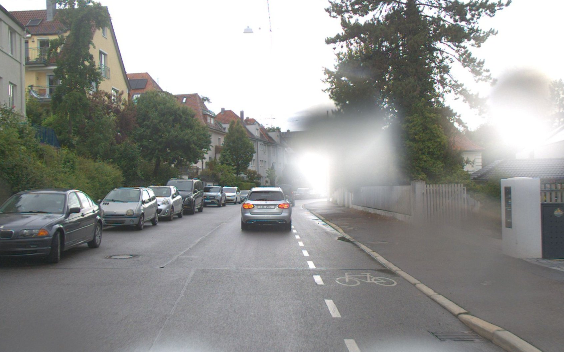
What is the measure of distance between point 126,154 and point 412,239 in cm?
2234

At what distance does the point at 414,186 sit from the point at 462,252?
662 centimetres

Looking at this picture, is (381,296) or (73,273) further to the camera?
(73,273)

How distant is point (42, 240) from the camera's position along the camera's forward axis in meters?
10.4

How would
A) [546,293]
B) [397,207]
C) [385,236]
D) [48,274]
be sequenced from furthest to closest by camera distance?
1. [397,207]
2. [385,236]
3. [48,274]
4. [546,293]

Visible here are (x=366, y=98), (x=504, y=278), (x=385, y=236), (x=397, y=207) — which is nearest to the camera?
(x=504, y=278)

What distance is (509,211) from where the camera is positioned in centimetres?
1103

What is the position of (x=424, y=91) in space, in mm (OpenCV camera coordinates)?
(6876, -3902, 25920)

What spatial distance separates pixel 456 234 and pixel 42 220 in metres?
11.7

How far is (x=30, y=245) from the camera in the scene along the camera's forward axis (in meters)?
10.2

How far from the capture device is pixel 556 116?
7572cm

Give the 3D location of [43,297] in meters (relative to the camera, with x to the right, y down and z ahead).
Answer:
(-3.38, 1.64, 7.60)

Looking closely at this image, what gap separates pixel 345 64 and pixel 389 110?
3.84 m

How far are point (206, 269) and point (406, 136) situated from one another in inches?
557

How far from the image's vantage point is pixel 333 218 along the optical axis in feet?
80.2

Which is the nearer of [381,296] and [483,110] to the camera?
[381,296]

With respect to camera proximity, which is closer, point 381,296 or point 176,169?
point 381,296

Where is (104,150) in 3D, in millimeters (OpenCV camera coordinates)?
(-10484, -1447, 31787)

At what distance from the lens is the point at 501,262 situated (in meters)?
10.2

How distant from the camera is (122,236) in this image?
55.0ft

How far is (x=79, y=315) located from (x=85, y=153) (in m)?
26.0

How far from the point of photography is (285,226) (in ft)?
60.3

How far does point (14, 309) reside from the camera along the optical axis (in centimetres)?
682
